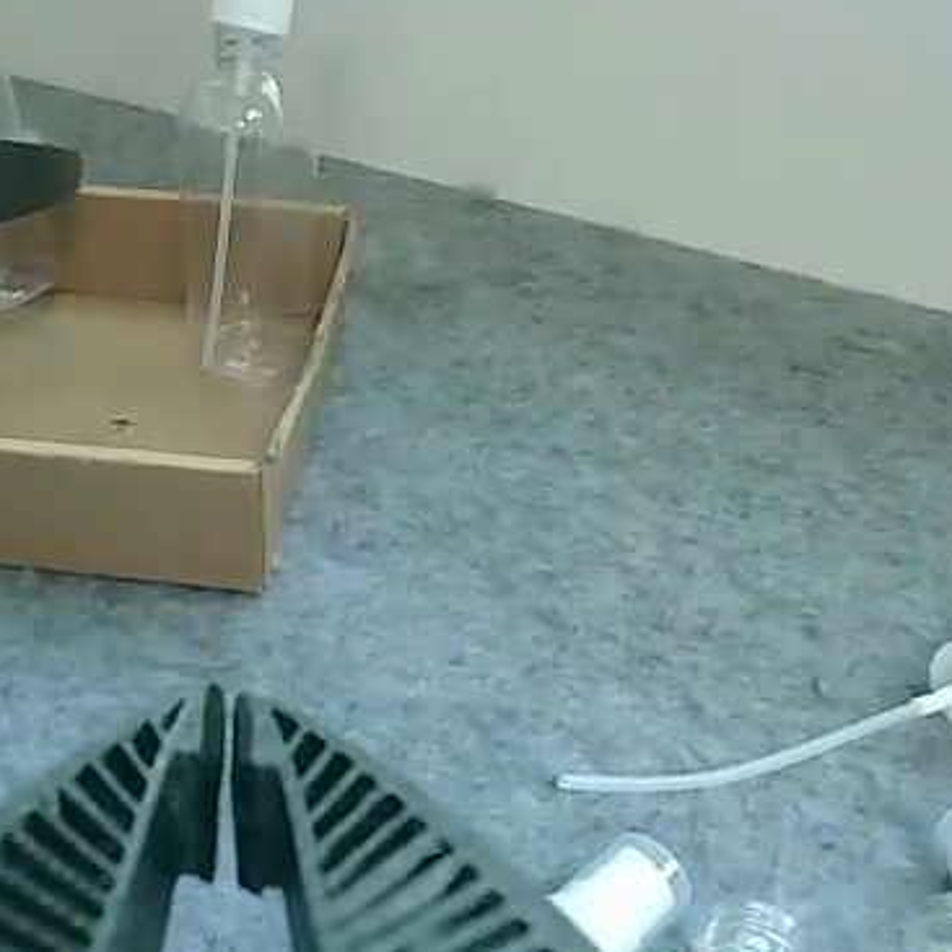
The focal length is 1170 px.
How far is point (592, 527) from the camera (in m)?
0.323
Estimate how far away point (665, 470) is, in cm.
34.3
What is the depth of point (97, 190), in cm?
40.0
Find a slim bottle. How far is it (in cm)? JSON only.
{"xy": [245, 167], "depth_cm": 33.8}
